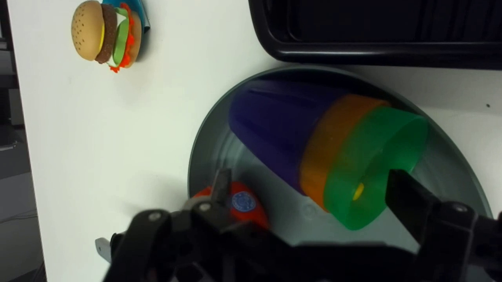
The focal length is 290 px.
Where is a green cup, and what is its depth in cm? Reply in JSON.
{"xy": [384, 144], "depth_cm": 15.0}
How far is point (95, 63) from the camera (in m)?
0.443
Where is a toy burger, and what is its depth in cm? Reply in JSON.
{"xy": [107, 26], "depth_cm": 31.5}
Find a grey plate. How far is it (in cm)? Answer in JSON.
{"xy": [302, 224], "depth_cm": 26.1}
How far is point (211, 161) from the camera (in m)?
0.304
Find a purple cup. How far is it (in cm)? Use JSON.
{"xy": [277, 108], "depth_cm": 19.4}
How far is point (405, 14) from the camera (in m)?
0.190
